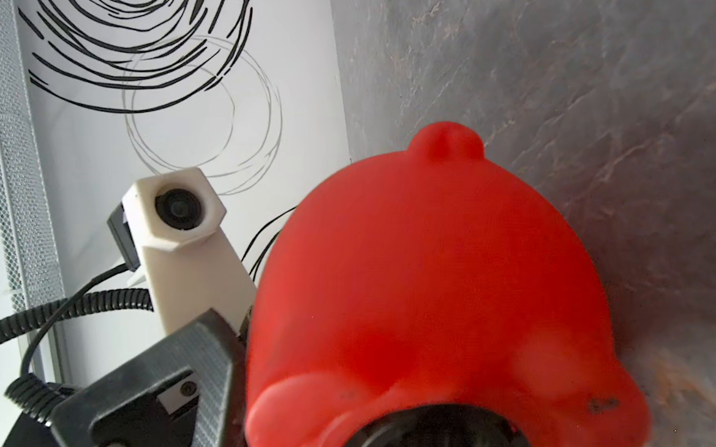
Which is closer to where the photo was taken from, the point at (482, 408) or the point at (252, 85)?
The point at (482, 408)
From where the camera sits, does the point at (298, 79) lie nearer than the point at (590, 14)?
No
which of the point at (525, 88) and the point at (491, 400) does the camera see from farther away
The point at (525, 88)
Give an estimate of the distance between the point at (298, 79) and the point at (160, 79). Give it in centimetres. No need to be exact.
17 centimetres
How far does the camera sit from the point at (160, 79) (centimetres)? No need to be exact.
59 centimetres
So how far is the point at (525, 88) from the point at (252, 85) (centimetres)? No need to be exact.
52 centimetres
